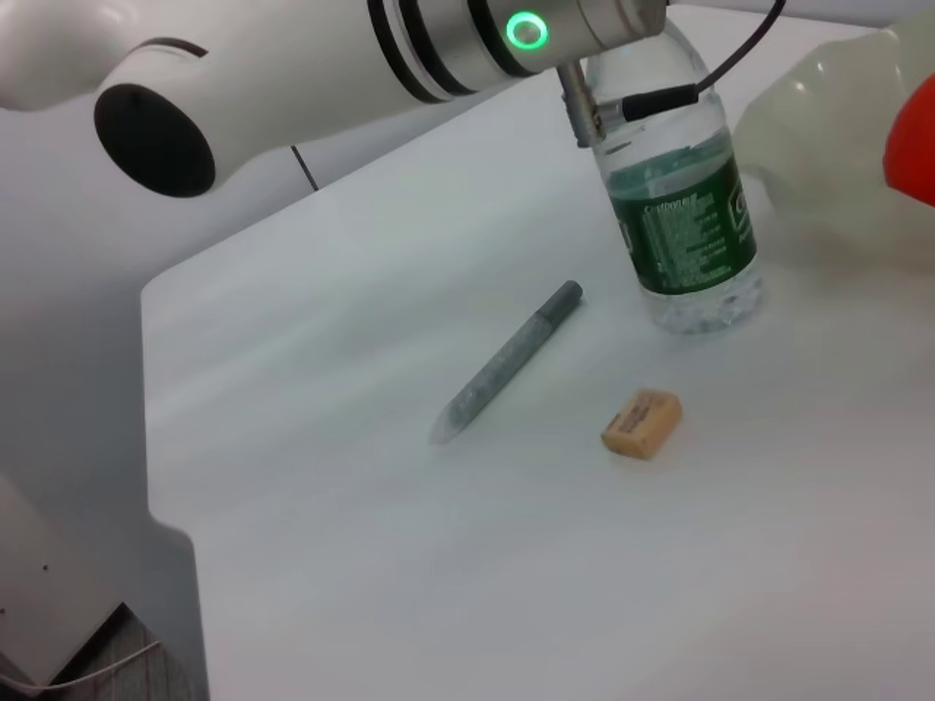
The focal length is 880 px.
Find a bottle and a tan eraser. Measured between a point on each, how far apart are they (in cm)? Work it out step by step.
Bottle: pixel (681, 218), depth ≈ 40.1 cm
Tan eraser: pixel (642, 424), depth ≈ 38.8 cm
Gap in the image plane ≈ 9.4 cm
Depth gap = 40.1 − 38.8 = 1.3 cm
Total distance = √(gap in the image plane² + depth gap²) = √(9.4² + 1.3²) = 9.5 cm
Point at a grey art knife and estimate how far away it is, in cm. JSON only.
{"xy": [507, 362], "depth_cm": 47.3}
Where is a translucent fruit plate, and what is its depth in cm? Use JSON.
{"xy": [826, 139], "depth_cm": 50.0}
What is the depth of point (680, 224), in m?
0.402
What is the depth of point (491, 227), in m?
0.641
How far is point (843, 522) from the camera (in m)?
0.322
